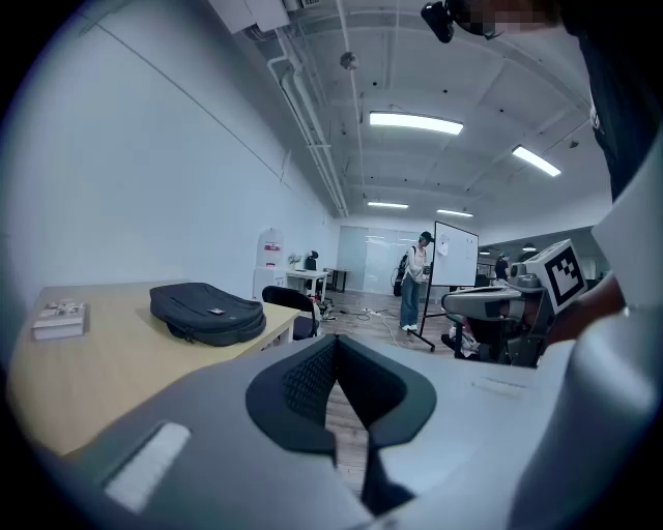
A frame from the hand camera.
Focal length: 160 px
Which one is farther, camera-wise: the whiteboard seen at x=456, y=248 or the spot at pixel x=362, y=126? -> the spot at pixel x=362, y=126
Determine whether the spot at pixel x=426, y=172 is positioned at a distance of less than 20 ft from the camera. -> yes
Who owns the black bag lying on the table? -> The photo can't show who owns the black bag.
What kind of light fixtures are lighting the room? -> The room is lit by long, bright white light fixtures on the ceiling.
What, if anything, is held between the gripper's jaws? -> Nothing, the jaws are empty.
